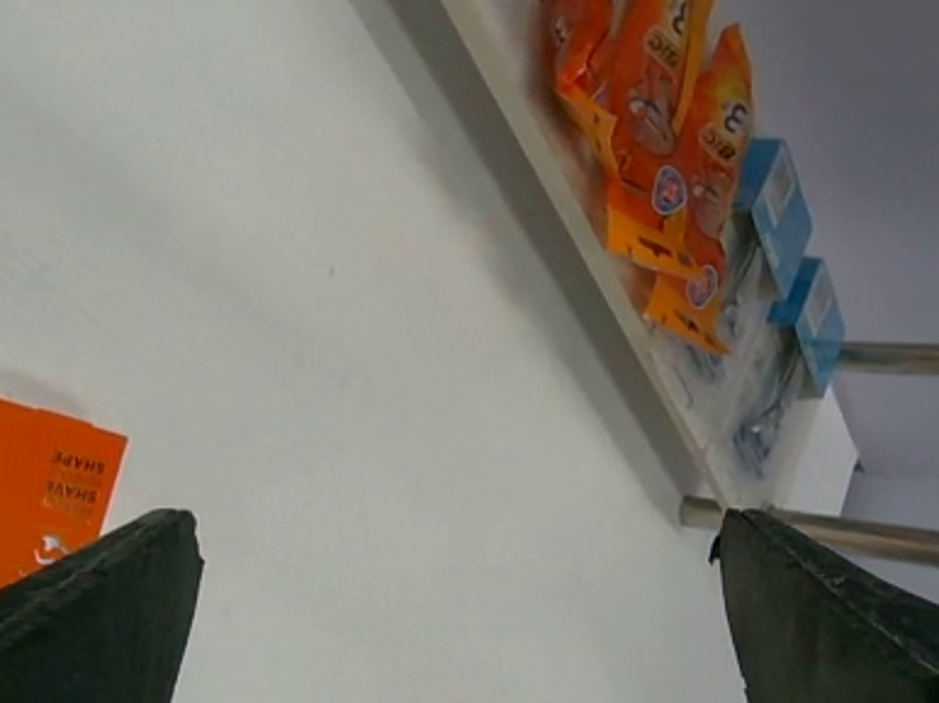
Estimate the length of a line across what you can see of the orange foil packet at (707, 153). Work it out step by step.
True size ≈ 17.5 cm
Opposite edges: (683, 337), (724, 33)
Apparent size = sqrt((724 - 683)^2 + (337 - 33)^2) = 307 px
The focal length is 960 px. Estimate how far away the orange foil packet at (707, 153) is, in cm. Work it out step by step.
Depth = focal length * true size / apparent size = 960 * 17.5 / 307 = 54.7 cm
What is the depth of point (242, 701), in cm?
40.4
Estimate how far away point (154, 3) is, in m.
0.345
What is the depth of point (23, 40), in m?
0.309
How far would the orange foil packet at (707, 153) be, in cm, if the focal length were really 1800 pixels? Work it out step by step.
Depth = focal length * true size / apparent size = 1800 * 17.5 / 307 = 102.6 cm
